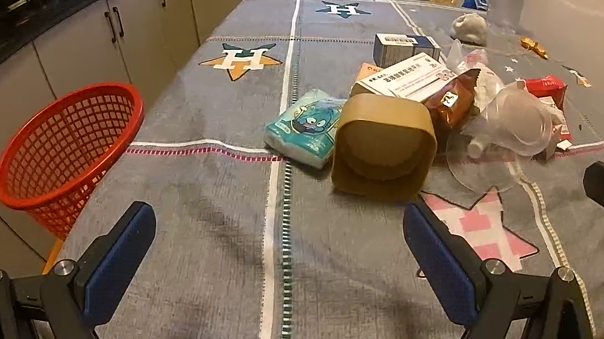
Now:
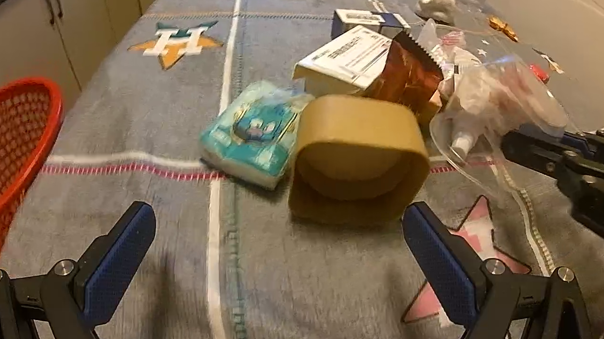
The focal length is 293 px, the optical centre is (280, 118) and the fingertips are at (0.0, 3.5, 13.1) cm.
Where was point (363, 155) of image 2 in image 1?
[388, 138]
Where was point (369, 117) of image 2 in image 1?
[392, 107]
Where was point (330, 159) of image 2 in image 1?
[363, 140]
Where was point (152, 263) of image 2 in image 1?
[220, 217]
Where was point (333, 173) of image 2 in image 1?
[365, 153]
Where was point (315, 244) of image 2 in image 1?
[350, 211]
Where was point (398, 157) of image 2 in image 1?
[417, 144]
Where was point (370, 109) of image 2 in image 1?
[394, 102]
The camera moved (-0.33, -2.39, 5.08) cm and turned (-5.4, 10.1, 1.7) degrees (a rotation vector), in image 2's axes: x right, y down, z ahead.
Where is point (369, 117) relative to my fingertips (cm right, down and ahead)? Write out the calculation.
In image 1: (392, 107)
Lens distortion: small
Corrected for the turn = (392, 107) rotated by (5.4, -10.1, -1.7) degrees = (336, 78)
Shift in y = 78 - 117 = -39 px
Pixels from centre = 78 - 118 = -40 px
Depth = (focal length * move down - pixels from centre * move ahead) / shift = (293 * (-2.39) - (-40) * 5.08) / (-39) = (-700.27 - (-203.2)) / (-39) = -497.07 / (-39) = 12.7 cm
Right of the camera = (x - centre x) * depth / focal length = (369 - 280) * 12.7 / 293 = 3.9 cm
Down from the camera = (y - centre y) * depth / focal length = (117 - 118) * 12.7 / 293 = 0.0 cm
Offset = (right, down, depth) - fingertips = (3.9, 0.0, 12.7) - (0.0, 3.5, 13.1) = (3.9, -3.5, -0.4) cm
Would the fingertips close on that exact spot? no
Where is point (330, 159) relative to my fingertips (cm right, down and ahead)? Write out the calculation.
In image 1: (363, 140)
Lens distortion: small
Corrected for the turn = (363, 140) rotated by (5.4, -10.1, -1.7) degrees = (309, 110)
Shift in y = 110 - 159 = -49 px
Pixels from centre = 110 - 118 = -8 px
Depth = (focal length * move down - pixels from centre * move ahead) / shift = (293 * (-2.39) - (-8) * 5.08) / (-49) = (-700.27 - (-40.64)) / (-49) = -659.63 / (-49) = 13.5 cm
Right of the camera = (x - centre x) * depth / focal length = (330 - 280) * 13.5 / 293 = 2.3 cm
Down from the camera = (y - centre y) * depth / focal length = (159 - 118) * 13.5 / 293 = 1.9 cm
Offset = (right, down, depth) - fingertips = (2.3, 1.9, 13.5) - (0.0, 3.5, 13.1) = (2.3, -1.6, 0.4) cm
Would the fingertips close on that exact spot? maybe
